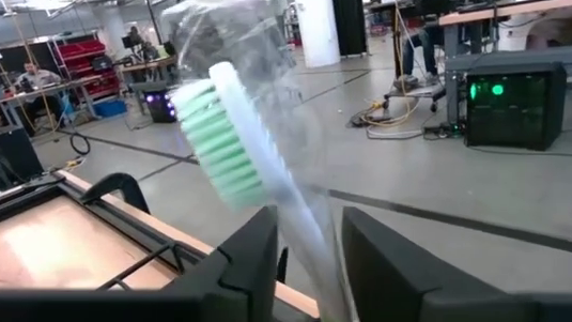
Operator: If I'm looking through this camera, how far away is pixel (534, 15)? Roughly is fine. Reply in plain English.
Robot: Depth: 228 cm.
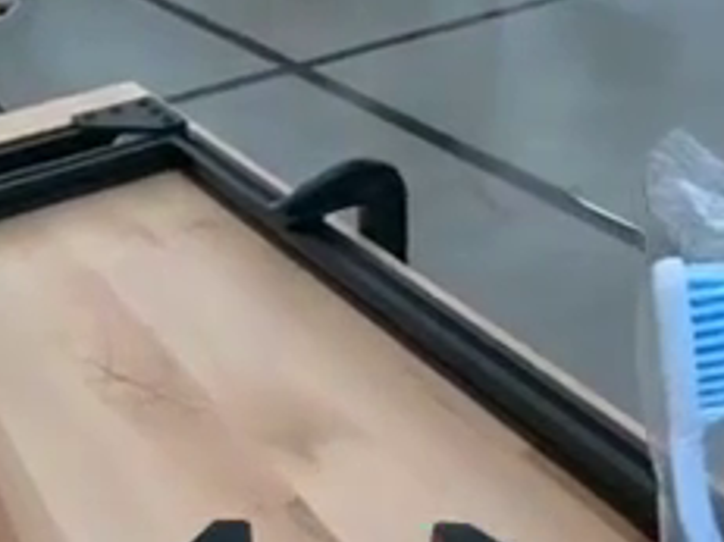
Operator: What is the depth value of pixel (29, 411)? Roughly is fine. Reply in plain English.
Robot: I'd say 45 cm.
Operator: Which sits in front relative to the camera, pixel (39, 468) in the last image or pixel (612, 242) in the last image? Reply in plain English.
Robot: pixel (39, 468) in the last image
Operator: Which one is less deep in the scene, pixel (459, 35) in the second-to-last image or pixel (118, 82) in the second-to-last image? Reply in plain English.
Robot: Pixel (459, 35) in the second-to-last image is closer to the camera.
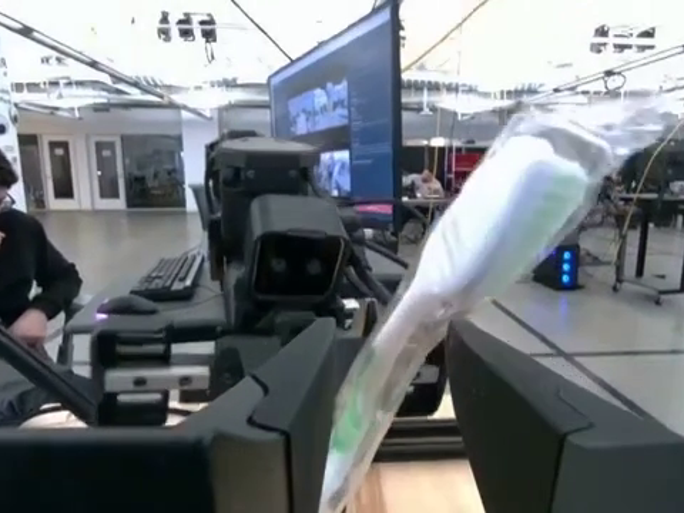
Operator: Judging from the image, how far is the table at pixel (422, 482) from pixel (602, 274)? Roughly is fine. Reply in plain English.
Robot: Looks like 487 cm.
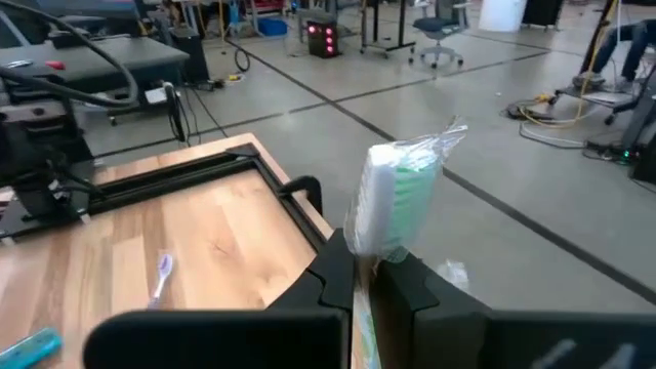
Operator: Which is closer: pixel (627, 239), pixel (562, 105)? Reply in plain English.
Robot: Looks like pixel (627, 239).
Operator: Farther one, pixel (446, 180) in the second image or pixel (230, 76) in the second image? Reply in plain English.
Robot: Probably pixel (230, 76) in the second image.
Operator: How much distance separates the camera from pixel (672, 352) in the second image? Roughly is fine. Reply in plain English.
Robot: The depth is 17 cm.
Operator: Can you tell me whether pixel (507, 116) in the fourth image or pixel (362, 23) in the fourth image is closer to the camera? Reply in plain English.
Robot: Pixel (507, 116) in the fourth image is closer to the camera.
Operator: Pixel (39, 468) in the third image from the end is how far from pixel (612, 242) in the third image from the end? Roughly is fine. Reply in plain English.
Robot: Somewhere around 202 cm.
